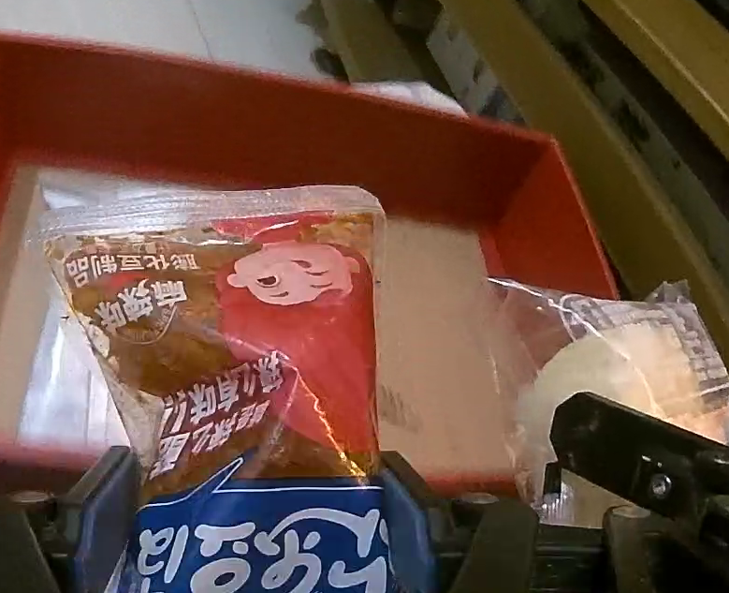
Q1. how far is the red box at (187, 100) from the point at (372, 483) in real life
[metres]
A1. 0.226 m

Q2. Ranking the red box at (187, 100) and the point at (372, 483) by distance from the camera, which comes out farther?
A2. the red box at (187, 100)

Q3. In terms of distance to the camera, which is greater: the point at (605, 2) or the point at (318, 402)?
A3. the point at (605, 2)

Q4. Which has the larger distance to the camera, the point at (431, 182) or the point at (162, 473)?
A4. the point at (431, 182)

